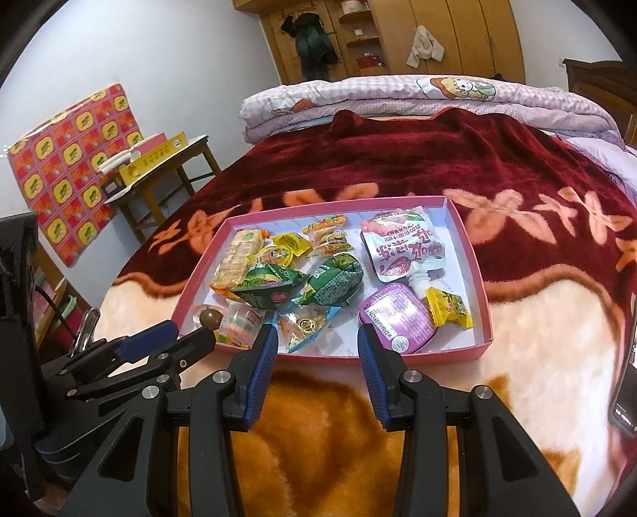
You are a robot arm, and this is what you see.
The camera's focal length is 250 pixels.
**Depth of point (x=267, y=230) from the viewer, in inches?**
12.2

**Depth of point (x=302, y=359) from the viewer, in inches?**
6.7

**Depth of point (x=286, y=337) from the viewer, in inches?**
7.3

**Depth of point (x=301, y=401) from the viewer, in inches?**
6.6

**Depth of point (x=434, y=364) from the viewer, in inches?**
6.3

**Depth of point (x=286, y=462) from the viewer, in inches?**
5.3

